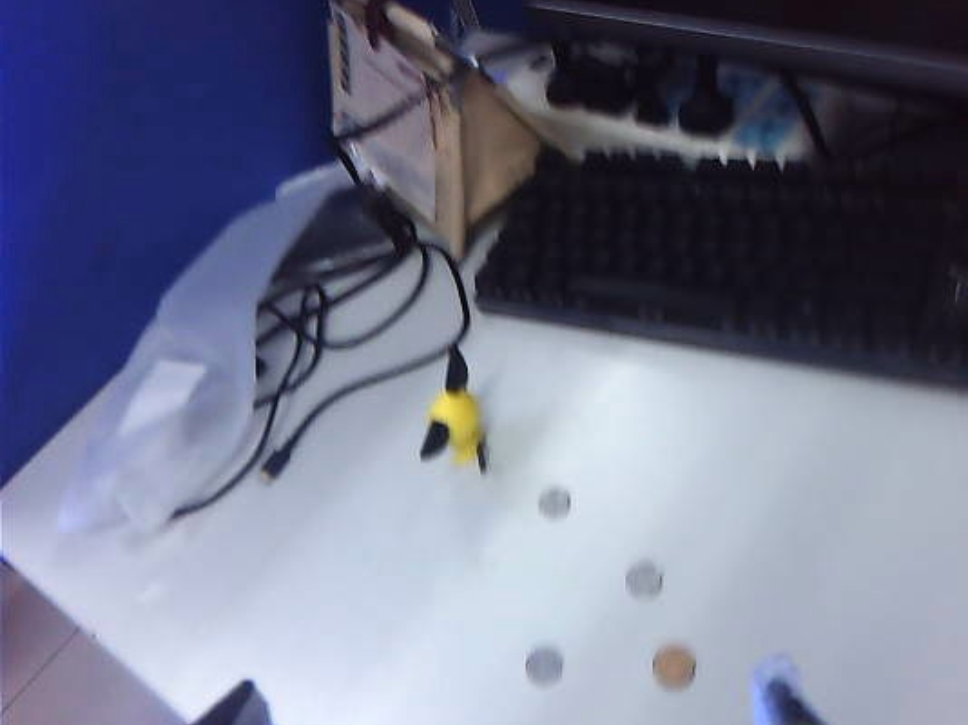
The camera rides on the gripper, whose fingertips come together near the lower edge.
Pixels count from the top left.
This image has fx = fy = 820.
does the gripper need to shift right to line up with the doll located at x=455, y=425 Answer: No.
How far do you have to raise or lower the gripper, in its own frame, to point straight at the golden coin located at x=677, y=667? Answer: It's 0.246 m down.
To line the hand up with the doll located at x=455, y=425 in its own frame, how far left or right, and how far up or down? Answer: Shift 0.073 m left and 0.186 m down.
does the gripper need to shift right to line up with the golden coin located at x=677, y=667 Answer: Yes.
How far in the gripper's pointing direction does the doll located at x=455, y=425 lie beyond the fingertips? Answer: The doll located at x=455, y=425: 0.314 m.
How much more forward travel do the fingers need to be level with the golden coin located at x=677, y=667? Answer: About 0.201 m along the axis.
